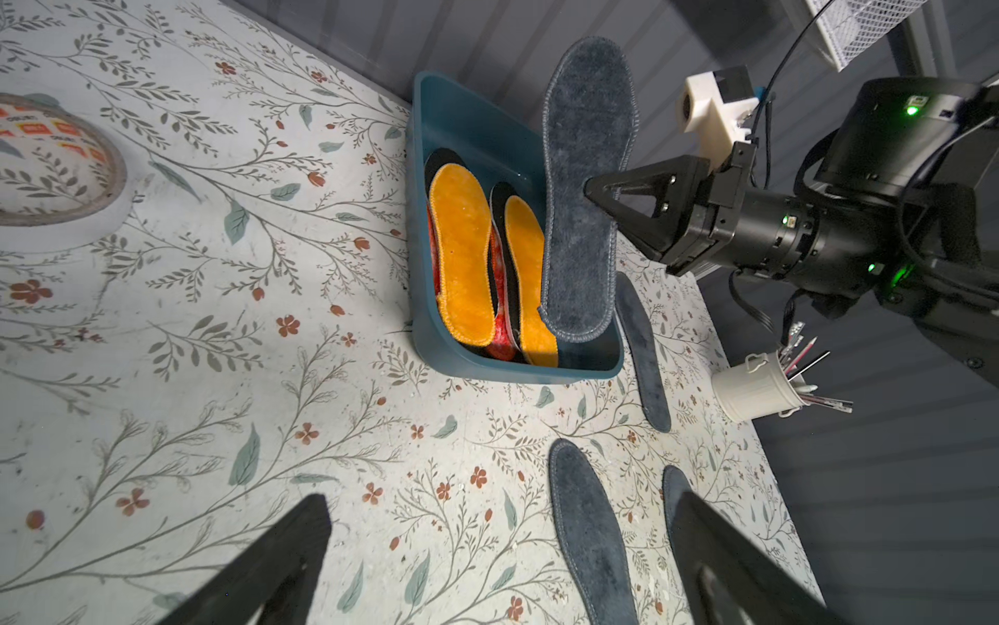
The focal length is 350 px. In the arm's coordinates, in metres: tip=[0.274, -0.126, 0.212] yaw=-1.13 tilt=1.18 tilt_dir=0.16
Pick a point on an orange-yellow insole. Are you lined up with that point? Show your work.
Orange-yellow insole: at (459, 207)
Going straight down, the gripper lands at: (329, 551)
Error right in the picture ≈ 0.045 m
Error up in the picture ≈ 0.298 m
Picture right, in the arm's axes = (cos(yaw), sin(yaw)) = (cos(-1.13), sin(-1.13)) = (0.427, -0.904)
Picture up, in the arm's axes = (-sin(yaw), cos(yaw)) = (0.904, 0.427)
Move = error right · picture right + error up · picture up = 0.045 · (0.427, -0.904) + 0.298 · (0.904, 0.427) = (0.289, 0.087) m
Target = tip + move = (0.274, -0.126) + (0.289, 0.087) = (0.563, -0.039) m
Distance to move = √(0.289² + 0.087²) = 0.302 m
Lined up (within 0.02 m)? 0.302 ≥ 0.02, so no
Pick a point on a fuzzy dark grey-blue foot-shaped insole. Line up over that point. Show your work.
Fuzzy dark grey-blue foot-shaped insole: at (591, 109)
Going straight down, the gripper lands at: (329, 551)
Error right in the picture ≈ 0.086 m
Error up in the picture ≈ 0.288 m
Picture right, in the arm's axes = (cos(yaw), sin(yaw)) = (cos(-1.13), sin(-1.13)) = (0.427, -0.904)
Picture up, in the arm's axes = (-sin(yaw), cos(yaw)) = (0.904, 0.427)
Move = error right · picture right + error up · picture up = 0.086 · (0.427, -0.904) + 0.288 · (0.904, 0.427) = (0.297, 0.045) m
Target = tip + move = (0.274, -0.126) + (0.297, 0.045) = (0.571, -0.081) m
Distance to move = √(0.297² + 0.045²) = 0.300 m
Lined up before the move (within 0.02 m)? 0.300 ≥ 0.02, so no
